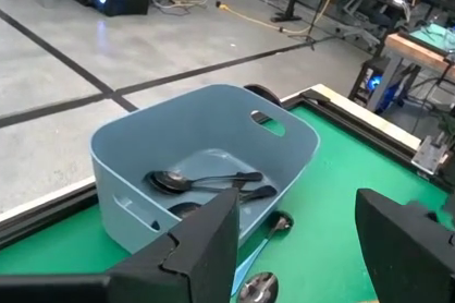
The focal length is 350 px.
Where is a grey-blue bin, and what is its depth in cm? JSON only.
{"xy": [204, 161], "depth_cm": 54.3}
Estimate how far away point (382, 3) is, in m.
4.12
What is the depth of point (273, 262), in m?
0.44
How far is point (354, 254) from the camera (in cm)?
49.1
